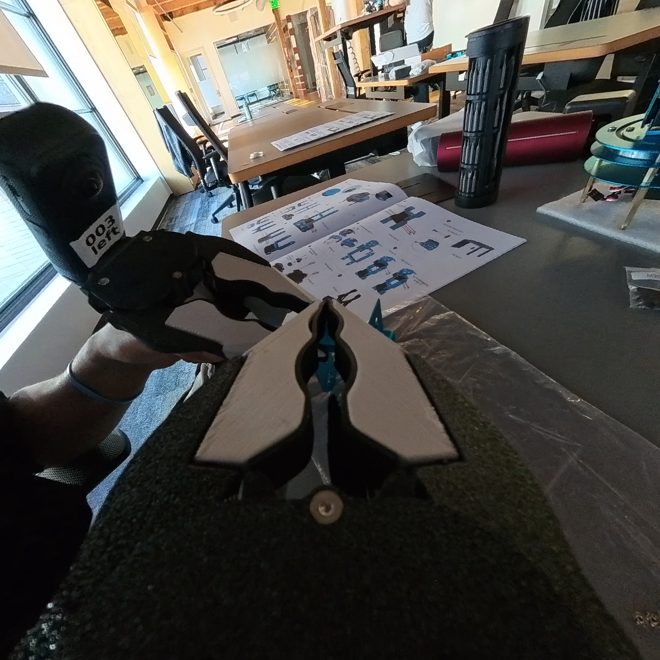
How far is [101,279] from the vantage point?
18.0 cm

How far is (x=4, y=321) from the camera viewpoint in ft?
5.029

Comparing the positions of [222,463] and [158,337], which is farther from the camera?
[158,337]

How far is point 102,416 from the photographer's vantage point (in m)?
0.291

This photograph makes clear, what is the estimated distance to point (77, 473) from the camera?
13.67 inches

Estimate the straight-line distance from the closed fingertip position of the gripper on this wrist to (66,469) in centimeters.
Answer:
41.9

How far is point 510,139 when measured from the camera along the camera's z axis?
1.419 feet

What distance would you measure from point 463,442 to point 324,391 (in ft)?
0.568

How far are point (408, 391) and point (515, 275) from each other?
0.270 m

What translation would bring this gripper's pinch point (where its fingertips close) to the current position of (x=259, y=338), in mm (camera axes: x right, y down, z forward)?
(-44, 20, 22)

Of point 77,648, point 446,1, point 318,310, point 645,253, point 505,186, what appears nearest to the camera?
point 77,648

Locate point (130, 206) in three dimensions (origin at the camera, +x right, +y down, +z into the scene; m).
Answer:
(-2.190, -1.354, 3.034)

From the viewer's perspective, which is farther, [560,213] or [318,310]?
[560,213]

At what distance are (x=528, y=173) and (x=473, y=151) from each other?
14.6cm

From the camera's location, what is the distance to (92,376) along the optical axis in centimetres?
25.7

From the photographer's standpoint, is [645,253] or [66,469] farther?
[66,469]

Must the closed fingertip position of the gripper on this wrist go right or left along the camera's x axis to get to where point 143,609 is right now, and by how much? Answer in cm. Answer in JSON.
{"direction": "left", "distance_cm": 2.6}

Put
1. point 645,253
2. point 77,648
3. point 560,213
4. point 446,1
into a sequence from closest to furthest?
1. point 77,648
2. point 645,253
3. point 560,213
4. point 446,1

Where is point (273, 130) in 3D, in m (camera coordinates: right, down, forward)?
(-0.296, -1.044, 1.452)

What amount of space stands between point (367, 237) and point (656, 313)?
0.976 feet

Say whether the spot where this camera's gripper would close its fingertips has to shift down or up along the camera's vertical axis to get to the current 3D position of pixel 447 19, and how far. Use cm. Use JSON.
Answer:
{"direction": "up", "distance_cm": 521.7}

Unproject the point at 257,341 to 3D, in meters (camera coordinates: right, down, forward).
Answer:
(-0.045, 0.007, 0.173)

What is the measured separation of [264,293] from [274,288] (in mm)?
11

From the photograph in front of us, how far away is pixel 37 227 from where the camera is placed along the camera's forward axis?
0.144 metres

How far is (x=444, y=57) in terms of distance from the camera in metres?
2.405

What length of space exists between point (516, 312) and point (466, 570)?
25.6 centimetres

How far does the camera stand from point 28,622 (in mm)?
181
